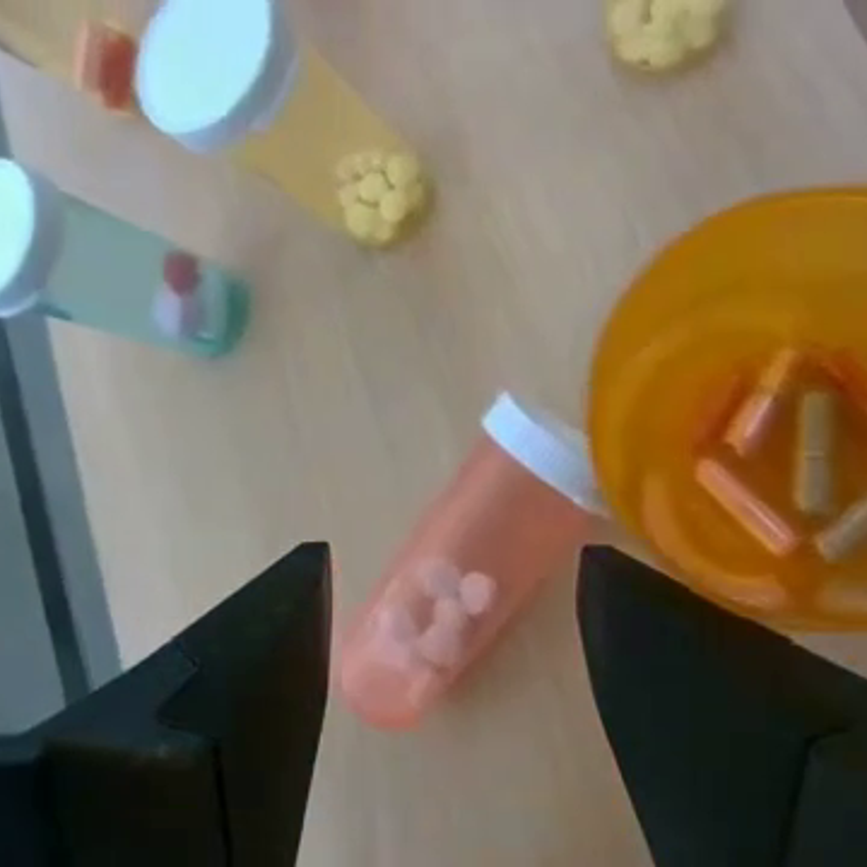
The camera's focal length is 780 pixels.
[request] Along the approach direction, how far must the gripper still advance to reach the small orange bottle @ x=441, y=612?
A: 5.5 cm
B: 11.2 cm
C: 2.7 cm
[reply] C
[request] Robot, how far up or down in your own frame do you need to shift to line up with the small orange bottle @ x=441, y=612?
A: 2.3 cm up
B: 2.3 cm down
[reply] B
